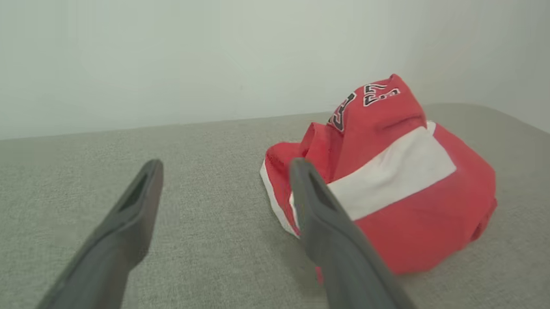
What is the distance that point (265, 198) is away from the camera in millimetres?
285

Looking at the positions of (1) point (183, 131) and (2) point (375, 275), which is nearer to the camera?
(2) point (375, 275)

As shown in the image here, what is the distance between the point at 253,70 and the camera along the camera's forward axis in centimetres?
59.1

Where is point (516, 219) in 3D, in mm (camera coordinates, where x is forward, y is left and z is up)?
(327, -224, -61)

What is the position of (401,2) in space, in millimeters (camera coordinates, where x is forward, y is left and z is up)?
(664, -243, 295)

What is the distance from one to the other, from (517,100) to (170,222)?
107.9cm

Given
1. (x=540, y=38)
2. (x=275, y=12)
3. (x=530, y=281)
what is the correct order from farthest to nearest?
(x=540, y=38) > (x=275, y=12) > (x=530, y=281)

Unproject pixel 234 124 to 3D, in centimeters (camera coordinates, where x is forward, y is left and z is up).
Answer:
(42.1, 5.4, 4.0)

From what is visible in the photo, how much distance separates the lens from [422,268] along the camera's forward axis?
0.227 m

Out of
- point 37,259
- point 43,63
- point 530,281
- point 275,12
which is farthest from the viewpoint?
point 275,12

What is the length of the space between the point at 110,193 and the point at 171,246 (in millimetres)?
84

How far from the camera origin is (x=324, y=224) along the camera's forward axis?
0.293ft

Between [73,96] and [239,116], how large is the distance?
0.982 feet

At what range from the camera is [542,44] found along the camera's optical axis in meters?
0.913

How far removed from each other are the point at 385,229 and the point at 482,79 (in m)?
0.834

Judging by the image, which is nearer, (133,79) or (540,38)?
(133,79)

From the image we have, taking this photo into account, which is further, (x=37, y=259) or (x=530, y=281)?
(x=530, y=281)

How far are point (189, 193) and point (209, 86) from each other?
1.106 feet

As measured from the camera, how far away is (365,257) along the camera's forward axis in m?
0.079

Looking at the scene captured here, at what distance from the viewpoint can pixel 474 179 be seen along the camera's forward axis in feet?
0.862

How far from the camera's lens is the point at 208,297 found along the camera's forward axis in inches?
7.62

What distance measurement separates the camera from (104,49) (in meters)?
0.462

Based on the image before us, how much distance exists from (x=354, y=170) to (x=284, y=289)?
3.57 inches
